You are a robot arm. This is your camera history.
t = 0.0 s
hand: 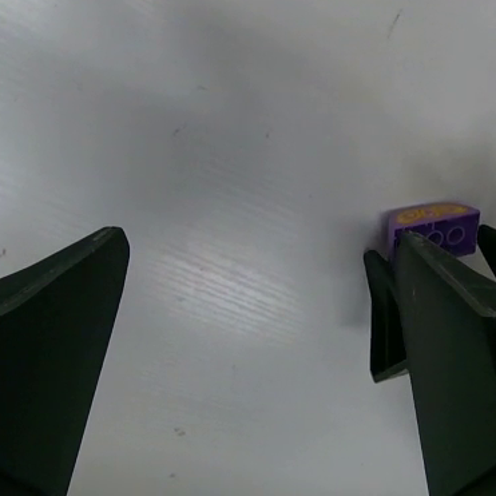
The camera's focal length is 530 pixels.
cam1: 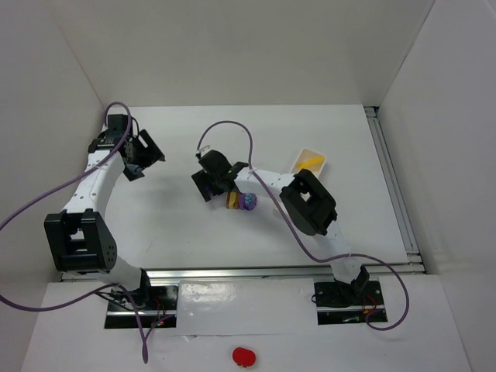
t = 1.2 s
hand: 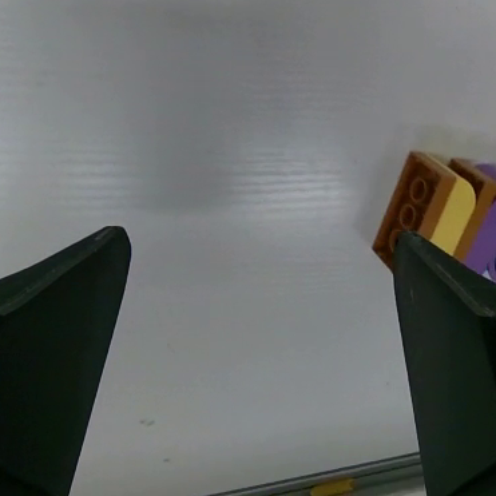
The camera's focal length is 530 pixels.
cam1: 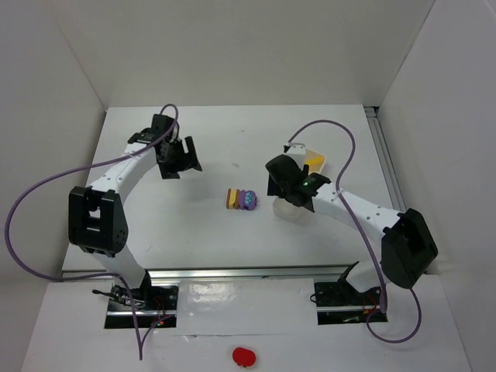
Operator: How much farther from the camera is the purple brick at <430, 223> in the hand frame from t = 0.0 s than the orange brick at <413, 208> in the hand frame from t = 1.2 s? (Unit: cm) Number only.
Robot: 4.8
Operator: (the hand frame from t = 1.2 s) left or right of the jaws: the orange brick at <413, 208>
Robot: right
